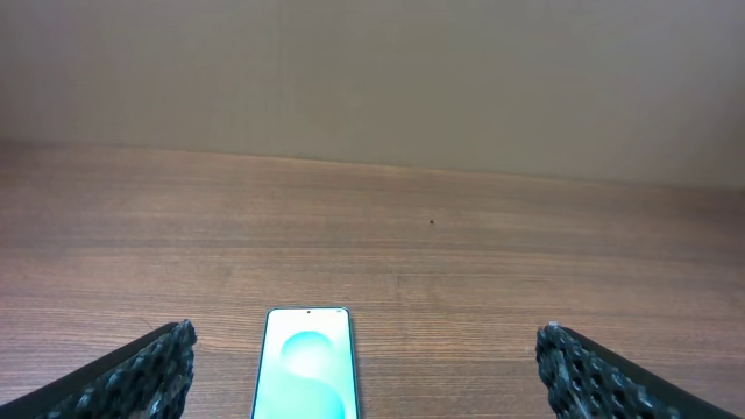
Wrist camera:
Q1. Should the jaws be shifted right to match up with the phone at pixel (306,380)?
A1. Nope

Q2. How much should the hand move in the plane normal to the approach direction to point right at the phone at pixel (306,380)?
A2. 4.6cm left, then 15.1cm down

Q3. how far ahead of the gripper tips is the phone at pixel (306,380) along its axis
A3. 11.4cm

